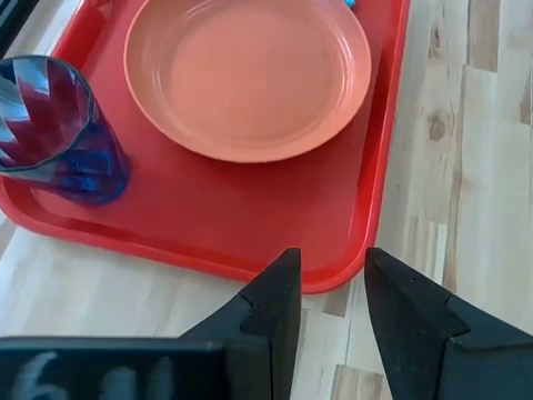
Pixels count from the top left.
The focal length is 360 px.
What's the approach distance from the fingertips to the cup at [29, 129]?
Close to 0.192 m.

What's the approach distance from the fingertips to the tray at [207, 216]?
Close to 0.223 m.

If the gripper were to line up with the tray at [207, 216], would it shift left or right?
Should be left.

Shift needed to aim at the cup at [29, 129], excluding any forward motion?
Move 0.233 m to the left and 0.014 m up to align with the cup at [29, 129].

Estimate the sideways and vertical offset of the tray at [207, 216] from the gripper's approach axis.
The alignment correction needed for the tray at [207, 216] in the tool frame is 0.105 m to the left and 0.074 m down.

